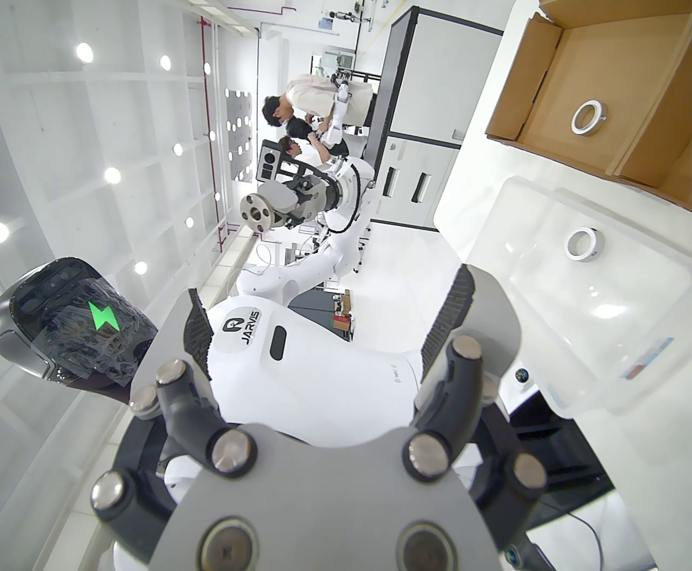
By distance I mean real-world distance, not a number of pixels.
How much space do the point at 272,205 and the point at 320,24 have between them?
21.090ft

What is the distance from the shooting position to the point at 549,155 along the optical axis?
395 mm

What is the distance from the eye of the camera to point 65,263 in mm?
387

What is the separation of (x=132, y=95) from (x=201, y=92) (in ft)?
6.157

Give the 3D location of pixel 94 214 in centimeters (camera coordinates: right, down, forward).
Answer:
(-313.9, -84.4, 337.3)

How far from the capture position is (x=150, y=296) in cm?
454.1

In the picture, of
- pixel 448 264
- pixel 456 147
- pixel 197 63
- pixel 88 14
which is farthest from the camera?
pixel 197 63

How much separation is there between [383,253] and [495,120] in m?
3.788

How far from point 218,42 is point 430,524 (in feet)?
23.676

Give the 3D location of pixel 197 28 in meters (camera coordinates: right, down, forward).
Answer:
(-2.503, -4.714, 4.618)

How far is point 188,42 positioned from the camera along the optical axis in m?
4.470

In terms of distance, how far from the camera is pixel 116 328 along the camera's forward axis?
1.321 ft

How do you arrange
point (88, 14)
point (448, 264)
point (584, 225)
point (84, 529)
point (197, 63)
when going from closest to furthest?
point (584, 225), point (448, 264), point (88, 14), point (84, 529), point (197, 63)

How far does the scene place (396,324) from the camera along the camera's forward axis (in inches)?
130.74

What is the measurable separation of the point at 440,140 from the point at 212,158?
20.189 feet

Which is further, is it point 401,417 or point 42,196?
point 42,196

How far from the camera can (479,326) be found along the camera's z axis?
7.9 cm

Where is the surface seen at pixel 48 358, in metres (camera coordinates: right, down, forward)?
(-0.391, 0.112, 0.343)

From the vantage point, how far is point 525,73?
450 millimetres

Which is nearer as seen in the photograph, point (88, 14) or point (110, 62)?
point (88, 14)

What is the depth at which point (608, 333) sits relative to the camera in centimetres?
30.6

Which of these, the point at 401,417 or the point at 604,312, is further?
the point at 401,417

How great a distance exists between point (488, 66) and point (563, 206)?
76.0 centimetres
